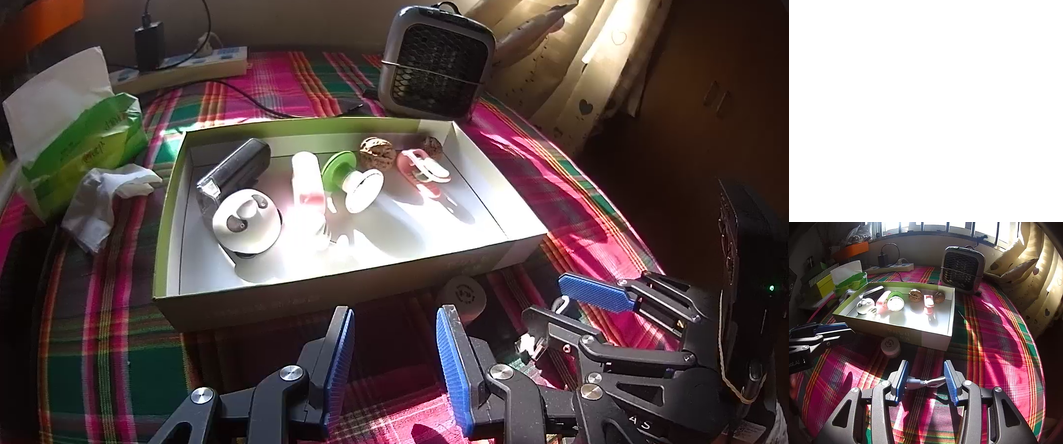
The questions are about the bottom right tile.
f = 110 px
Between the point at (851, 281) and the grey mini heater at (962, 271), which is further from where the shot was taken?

the point at (851, 281)

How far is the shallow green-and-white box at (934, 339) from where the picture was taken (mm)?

approximately 139 millimetres

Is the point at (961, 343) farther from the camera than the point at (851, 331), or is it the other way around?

the point at (961, 343)

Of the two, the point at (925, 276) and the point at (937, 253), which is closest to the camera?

the point at (925, 276)

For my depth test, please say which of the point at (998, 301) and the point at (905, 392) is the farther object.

the point at (998, 301)

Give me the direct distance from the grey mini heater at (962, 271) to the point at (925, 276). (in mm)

approximately 181 millimetres

